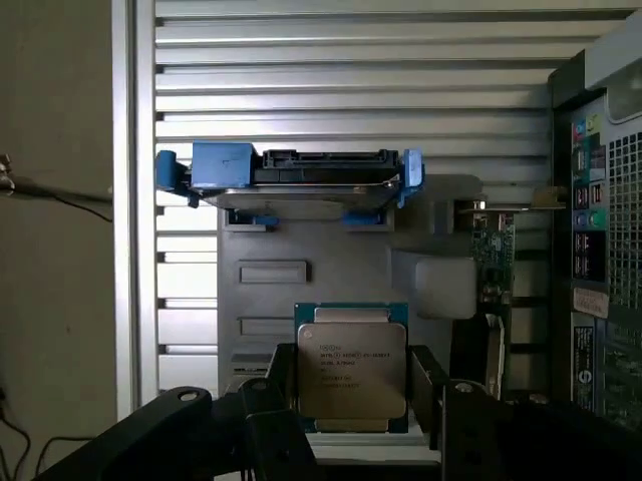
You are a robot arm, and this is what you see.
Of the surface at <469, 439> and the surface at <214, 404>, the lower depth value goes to the surface at <469, 439>.
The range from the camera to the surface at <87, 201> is 65 cm.
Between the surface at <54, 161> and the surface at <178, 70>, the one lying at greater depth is the surface at <54, 161>.
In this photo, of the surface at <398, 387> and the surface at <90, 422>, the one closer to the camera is the surface at <398, 387>.
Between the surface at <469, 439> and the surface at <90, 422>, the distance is 142 cm.
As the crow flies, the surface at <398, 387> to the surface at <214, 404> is 7 cm.
